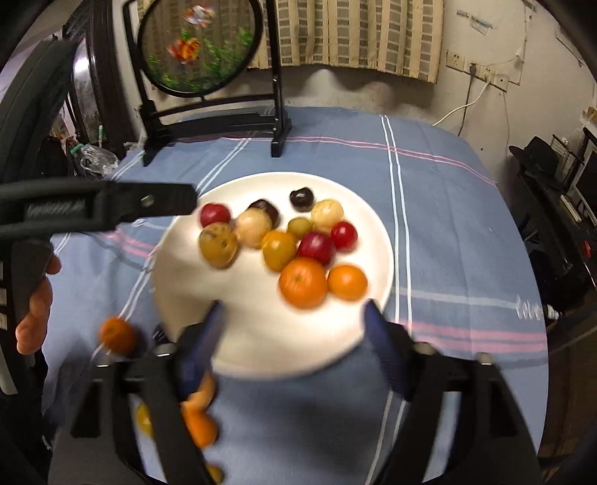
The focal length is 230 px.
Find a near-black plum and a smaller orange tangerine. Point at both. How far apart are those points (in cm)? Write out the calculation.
Near-black plum: at (301, 197), depth ≈ 28.5 cm
Smaller orange tangerine: at (347, 282), depth ≈ 19.5 cm
Offset in the image plane ≈ 10.0 cm
Depth offset = 28.5 - 19.5 = 9.0 cm
Straight-line distance = √(offset in the image plane² + depth offset²) = √(10.0² + 9.0²) = 13.5 cm
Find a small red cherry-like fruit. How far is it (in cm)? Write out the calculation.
Location: (344, 235)
Opposite edges: (338, 222), (351, 250)
Size in pixels = √((351 - 338)² + (250 - 222)²) = 31 px
Physical size ≈ 3.3 cm
Distance from the camera = focal length × physical size / size in pixels = 230 × 3.3 / 31 = 24.5 cm
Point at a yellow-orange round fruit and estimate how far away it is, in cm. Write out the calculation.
Location: (279, 249)
Opposite edges: (265, 262), (291, 234)
Size in pixels = √((291 - 265)² + (262 - 234)²) = 38 px
Physical size ≈ 3.9 cm
Distance from the camera = focal length × physical size / size in pixels = 230 × 3.9 / 38 = 23.6 cm
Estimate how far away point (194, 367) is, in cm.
7.0
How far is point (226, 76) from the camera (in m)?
0.358
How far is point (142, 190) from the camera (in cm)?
9.2
